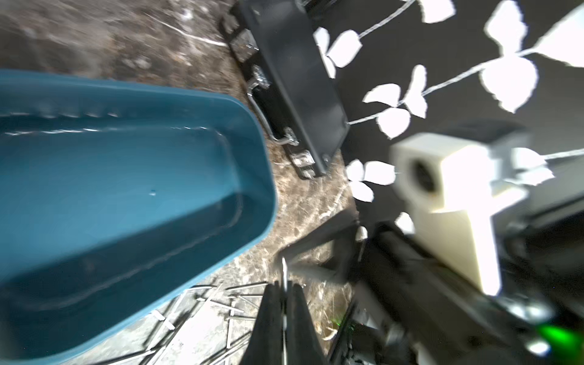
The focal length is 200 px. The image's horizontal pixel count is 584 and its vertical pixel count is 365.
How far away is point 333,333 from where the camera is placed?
43.9cm

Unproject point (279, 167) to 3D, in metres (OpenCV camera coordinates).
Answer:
(-0.015, -0.016, 0.387)

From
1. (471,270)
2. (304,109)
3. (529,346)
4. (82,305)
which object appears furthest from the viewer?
(304,109)

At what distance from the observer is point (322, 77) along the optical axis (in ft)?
1.436

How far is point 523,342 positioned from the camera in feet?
0.292

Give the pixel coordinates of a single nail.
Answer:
(284, 271)

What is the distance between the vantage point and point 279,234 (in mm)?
362

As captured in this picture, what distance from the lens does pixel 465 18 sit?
43.9cm

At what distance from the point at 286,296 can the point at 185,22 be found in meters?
0.346

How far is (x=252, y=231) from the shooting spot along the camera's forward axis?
0.257 meters

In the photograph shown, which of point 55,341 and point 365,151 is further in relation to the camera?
point 365,151

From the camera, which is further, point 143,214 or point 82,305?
point 143,214

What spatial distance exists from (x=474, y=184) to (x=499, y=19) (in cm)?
55.7

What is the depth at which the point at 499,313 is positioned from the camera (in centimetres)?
10.0

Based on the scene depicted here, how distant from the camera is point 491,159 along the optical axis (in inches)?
3.59

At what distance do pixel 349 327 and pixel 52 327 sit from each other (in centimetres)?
49.9

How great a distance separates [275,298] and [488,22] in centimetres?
64.2

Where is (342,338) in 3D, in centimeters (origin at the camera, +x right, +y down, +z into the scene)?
(12.1, 32.8, 44.4)
